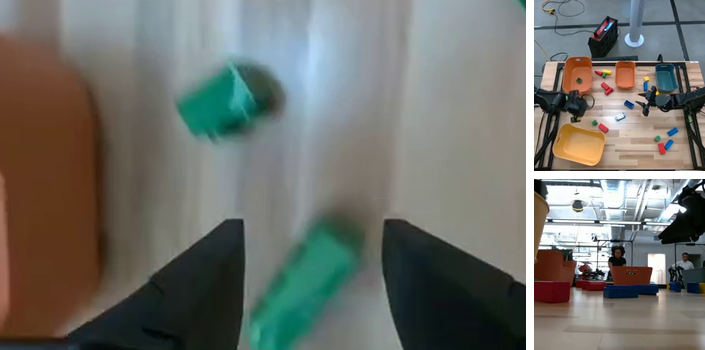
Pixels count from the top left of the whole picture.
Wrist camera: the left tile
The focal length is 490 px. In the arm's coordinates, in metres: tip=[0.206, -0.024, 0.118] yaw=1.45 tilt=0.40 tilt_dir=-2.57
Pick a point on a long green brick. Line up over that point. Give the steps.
Long green brick: pixel (300, 293)
Going straight down, the gripper lands at: (358, 193)
Error right in the image ≈ -0.022 m
Error up in the image ≈ -0.041 m
Image right, in the arm's axes = (cos(yaw), sin(yaw)) = (cos(1.45), sin(1.45)) = (0.121, 0.993)
Image up, in the arm's axes = (-sin(yaw), cos(yaw)) = (-0.993, 0.121)
Move = error right × image right + error up × image up = -0.022 × (0.121, 0.993) + (-0.041) × (-0.993, 0.121) = (0.038, -0.027) m
Target = tip + move = (0.206, -0.024) + (0.038, -0.027) = (0.244, -0.051) m
Length of the move = √(0.038² + (-0.027)²) = 0.047 m
Lined up already (within 0.02 m)? 0.047 ≥ 0.02, so no
